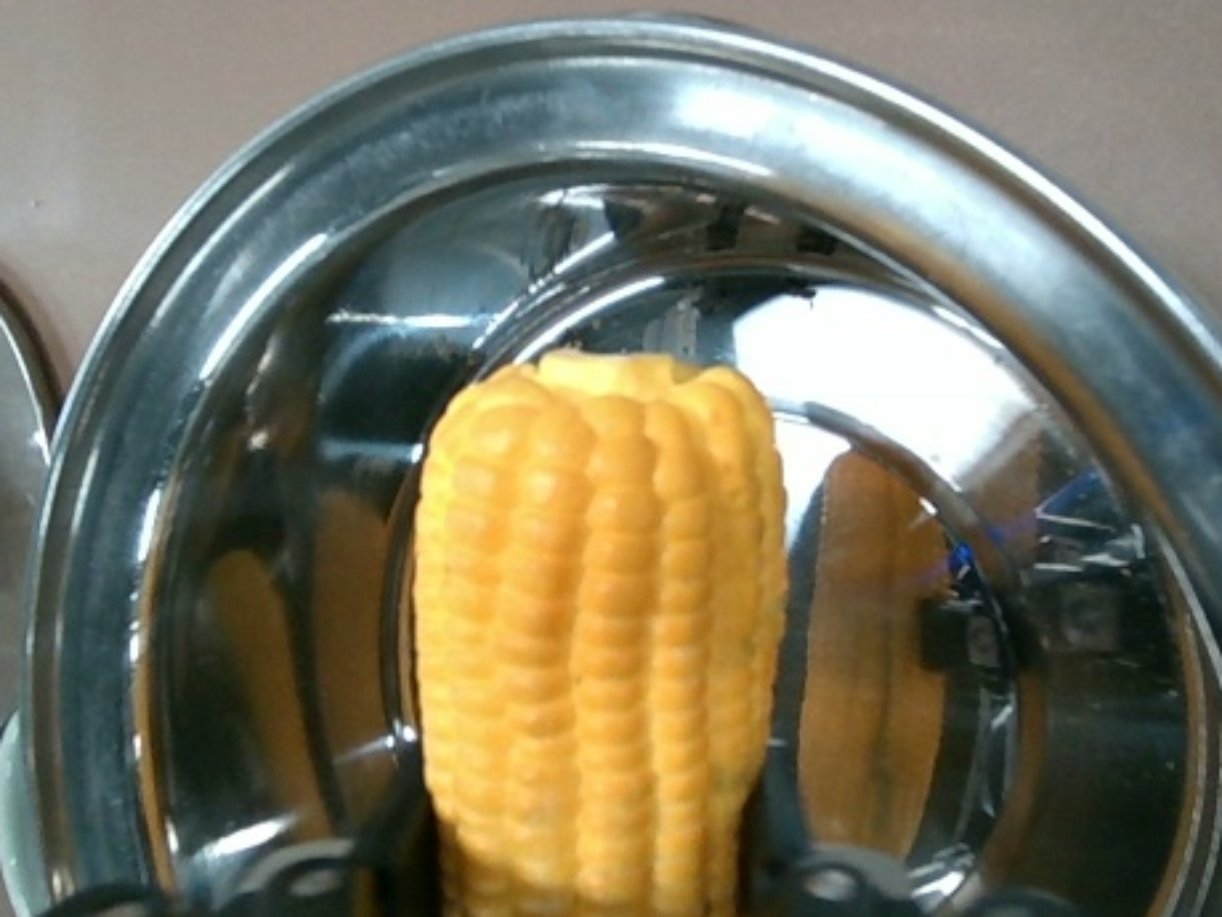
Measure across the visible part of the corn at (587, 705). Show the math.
Physical size ~ 4.6 cm
Endpoints: (418, 705), (771, 705)
Size in pixels = 771 - 418 = 353 px
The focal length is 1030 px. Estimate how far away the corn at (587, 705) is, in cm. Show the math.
Distance from the camera = focal length * physical size / size in pixels = 1030 * 4.6 / 353 = 13.4 cm
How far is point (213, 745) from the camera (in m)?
0.222
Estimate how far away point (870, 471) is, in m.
0.232
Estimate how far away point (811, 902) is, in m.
0.112
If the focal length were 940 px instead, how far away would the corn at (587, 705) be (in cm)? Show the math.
Distance from the camera = focal length * physical size / size in pixels = 940 * 4.6 / 353 = 12.2 cm
